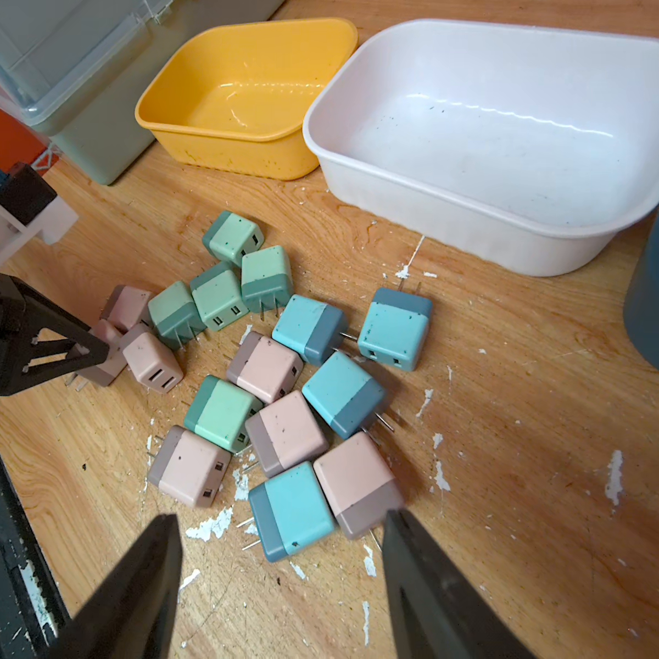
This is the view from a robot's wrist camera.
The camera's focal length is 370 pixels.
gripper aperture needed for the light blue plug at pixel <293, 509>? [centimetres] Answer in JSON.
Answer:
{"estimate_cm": 4.7}
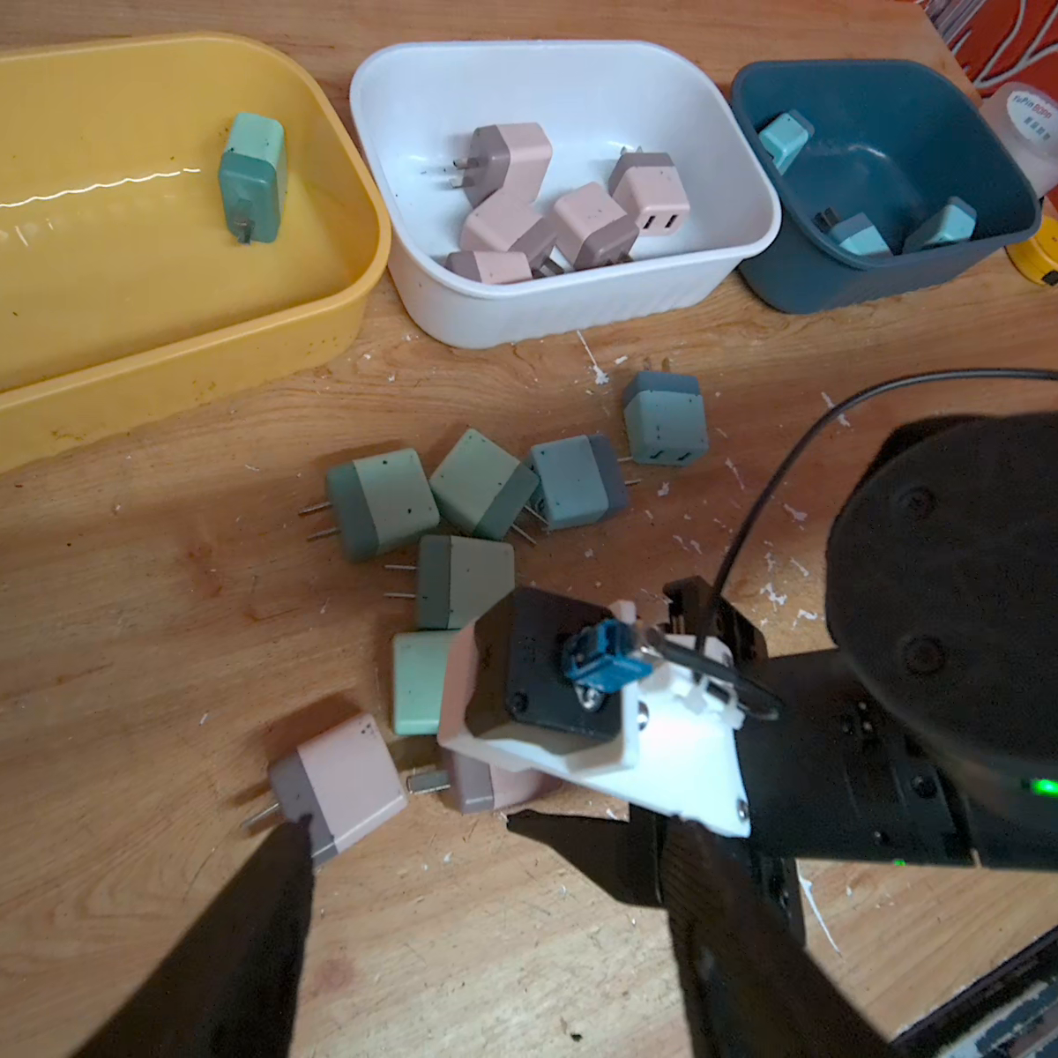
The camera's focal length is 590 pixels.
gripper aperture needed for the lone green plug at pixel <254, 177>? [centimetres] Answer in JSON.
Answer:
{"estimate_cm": 3.3}
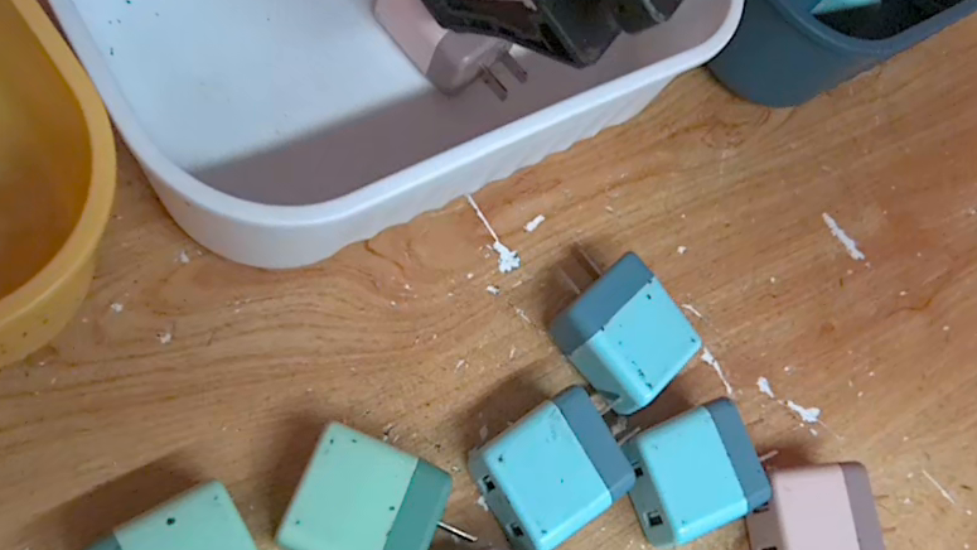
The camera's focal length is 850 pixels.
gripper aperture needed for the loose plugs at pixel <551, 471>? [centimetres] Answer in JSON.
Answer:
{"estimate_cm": 5.0}
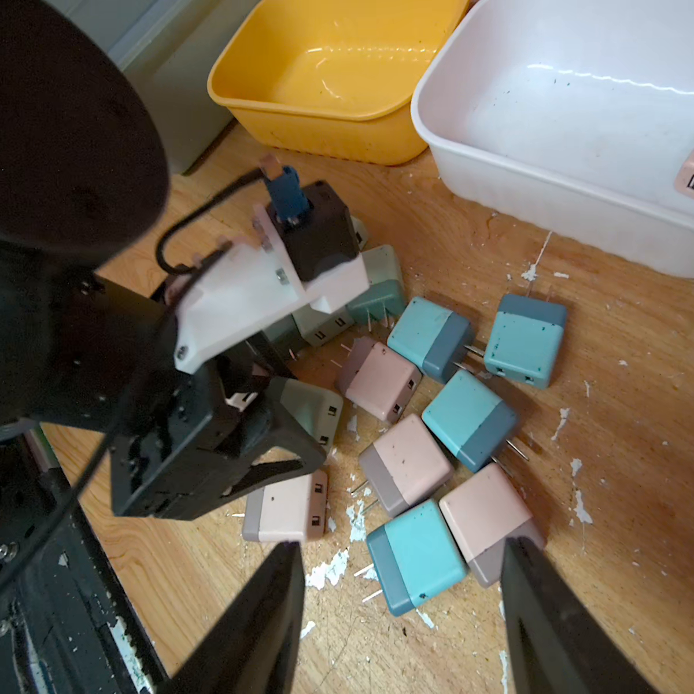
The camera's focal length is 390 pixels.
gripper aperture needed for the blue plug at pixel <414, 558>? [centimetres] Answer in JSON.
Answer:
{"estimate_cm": 4.5}
